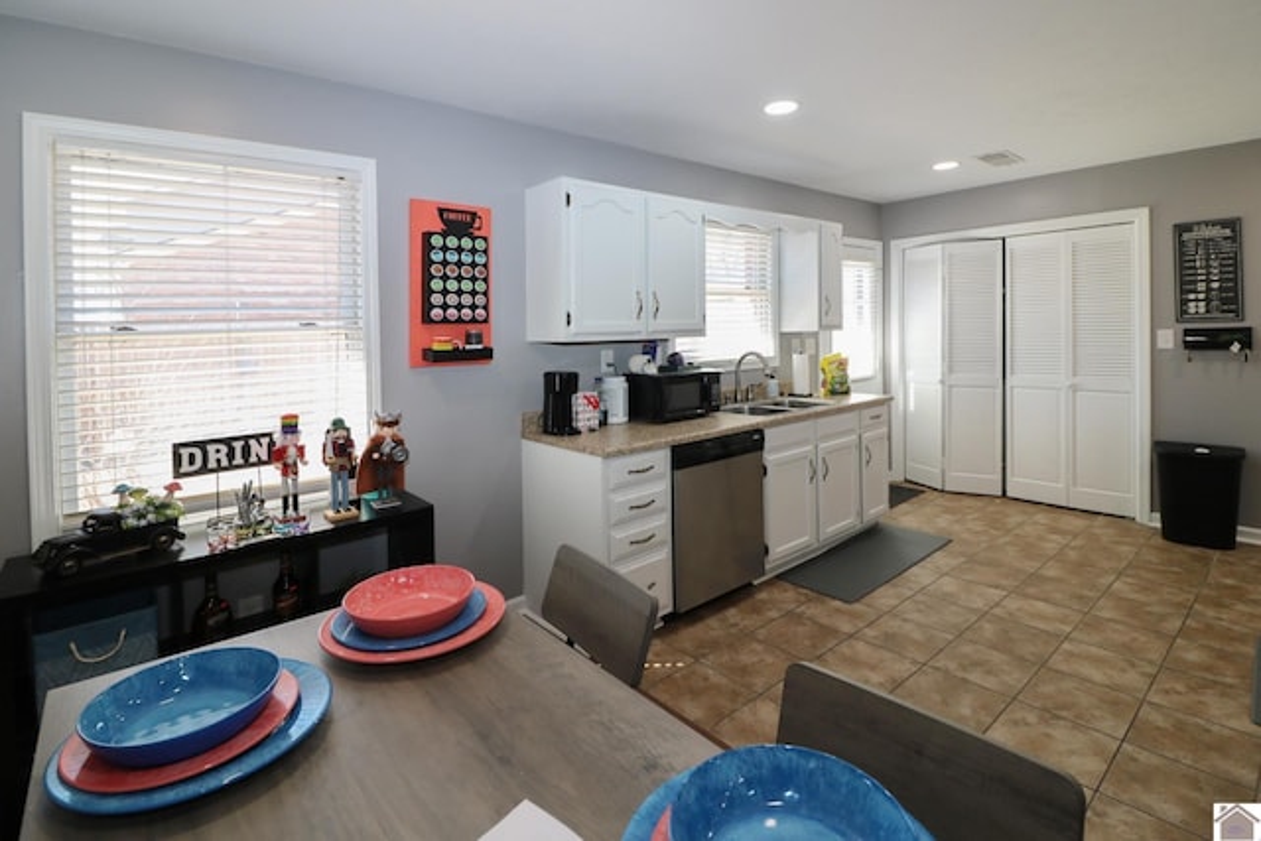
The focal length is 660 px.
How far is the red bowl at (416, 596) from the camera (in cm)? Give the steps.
Endpoints: (340, 606), (475, 585)
Physical span ≈ 30.4 cm
Span in the image = √((475 - 340)² + (606 - 585)²) = 137 px
Distance from the camera = focal length · physical span / span in the image = 660 · 30.4 / 137 = 146.5 cm
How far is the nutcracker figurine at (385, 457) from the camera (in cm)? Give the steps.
Endpoints: (388, 413), (378, 498)
Physical span ≈ 35.7 cm
Span in the image = √((388 - 378)² + (498 - 413)²) = 86 px
Distance from the camera = focal length · physical span / span in the image = 660 · 35.7 / 86 = 274.0 cm
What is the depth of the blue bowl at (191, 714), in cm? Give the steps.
Endpoints: (80, 738), (281, 668)
Physical span ≈ 35.3 cm
Span in the image = √((281 - 80)² + (738 - 668)²) = 213 px
Distance from the camera = focal length · physical span / span in the image = 660 · 35.3 / 213 = 109.4 cm
